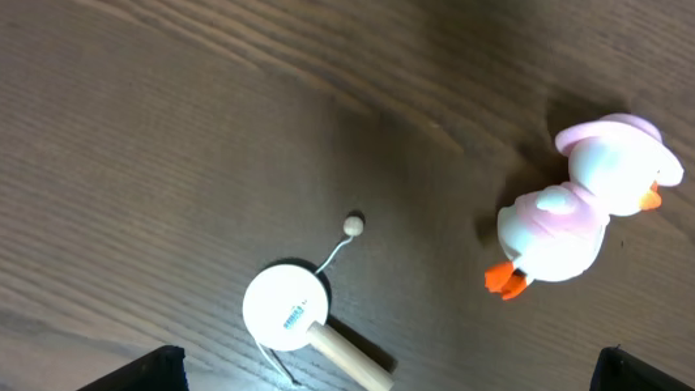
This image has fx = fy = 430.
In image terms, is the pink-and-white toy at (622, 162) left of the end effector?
No.
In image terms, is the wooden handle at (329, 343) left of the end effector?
Yes.
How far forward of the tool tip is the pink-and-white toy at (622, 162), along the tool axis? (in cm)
Approx. 14.2 cm.
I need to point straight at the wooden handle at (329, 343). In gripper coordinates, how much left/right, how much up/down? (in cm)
Left 3.1 cm / down 10.1 cm.
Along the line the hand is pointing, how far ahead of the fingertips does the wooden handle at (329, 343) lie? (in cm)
Approx. 12.1 cm.
